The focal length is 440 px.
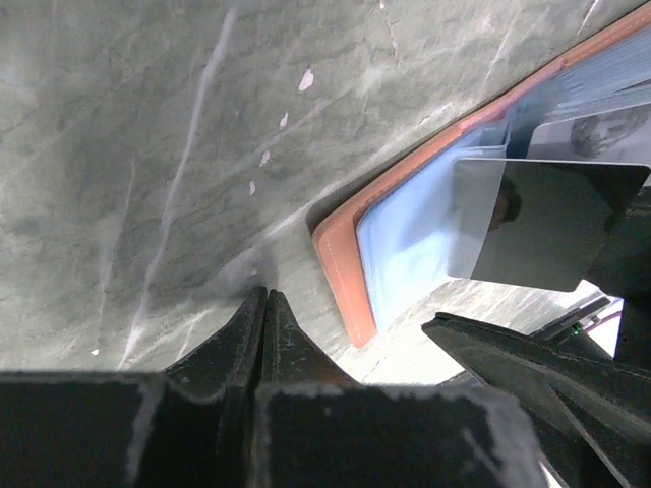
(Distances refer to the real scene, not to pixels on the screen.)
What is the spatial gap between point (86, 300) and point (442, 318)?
10.8cm

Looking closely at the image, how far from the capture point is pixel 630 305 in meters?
0.193

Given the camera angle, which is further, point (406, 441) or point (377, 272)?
point (377, 272)

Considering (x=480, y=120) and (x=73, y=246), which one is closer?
(x=73, y=246)

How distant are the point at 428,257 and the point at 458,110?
0.216ft

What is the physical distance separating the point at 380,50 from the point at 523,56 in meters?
0.059

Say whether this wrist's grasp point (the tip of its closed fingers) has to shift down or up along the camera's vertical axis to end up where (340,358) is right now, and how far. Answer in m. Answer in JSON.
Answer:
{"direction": "down", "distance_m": 0.043}

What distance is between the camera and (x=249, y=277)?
13.9cm

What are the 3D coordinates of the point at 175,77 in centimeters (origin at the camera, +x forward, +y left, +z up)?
(8.1, 2.9, 3.2)

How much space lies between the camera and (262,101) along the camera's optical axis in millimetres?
96

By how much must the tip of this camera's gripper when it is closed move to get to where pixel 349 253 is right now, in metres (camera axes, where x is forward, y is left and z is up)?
(0.000, -0.027, 0.015)

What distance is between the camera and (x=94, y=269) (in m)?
0.102

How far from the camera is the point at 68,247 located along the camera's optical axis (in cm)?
9.3

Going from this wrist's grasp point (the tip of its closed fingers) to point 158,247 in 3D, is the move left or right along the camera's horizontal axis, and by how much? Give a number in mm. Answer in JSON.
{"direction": "left", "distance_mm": 23}

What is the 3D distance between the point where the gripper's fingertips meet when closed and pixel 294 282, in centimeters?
1.2

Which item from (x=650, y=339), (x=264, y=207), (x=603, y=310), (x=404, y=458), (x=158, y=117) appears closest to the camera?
(x=404, y=458)

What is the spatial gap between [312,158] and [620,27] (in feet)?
0.382

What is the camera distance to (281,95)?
3.85 inches

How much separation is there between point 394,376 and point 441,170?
214 millimetres

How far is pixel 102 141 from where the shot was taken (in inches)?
3.20

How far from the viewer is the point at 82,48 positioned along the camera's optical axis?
0.069 m

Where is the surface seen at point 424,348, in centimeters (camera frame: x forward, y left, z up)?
(31.3, -6.9, -7.3)

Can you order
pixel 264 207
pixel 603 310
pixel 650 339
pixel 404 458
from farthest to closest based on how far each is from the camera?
pixel 603 310 → pixel 650 339 → pixel 264 207 → pixel 404 458

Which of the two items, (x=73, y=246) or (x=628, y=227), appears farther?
(x=628, y=227)

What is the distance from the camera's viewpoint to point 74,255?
3.76 inches

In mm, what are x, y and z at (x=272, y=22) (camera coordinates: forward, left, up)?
(85, 10, 43)

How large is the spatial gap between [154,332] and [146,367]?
0.064 ft
